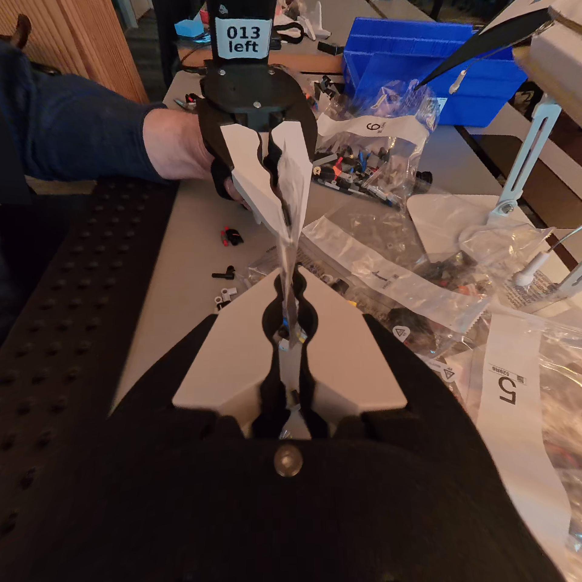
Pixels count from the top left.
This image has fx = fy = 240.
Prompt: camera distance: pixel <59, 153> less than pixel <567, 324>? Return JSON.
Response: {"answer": false}

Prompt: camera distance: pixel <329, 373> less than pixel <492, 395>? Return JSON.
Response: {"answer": true}

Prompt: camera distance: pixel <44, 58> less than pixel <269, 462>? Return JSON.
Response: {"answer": false}

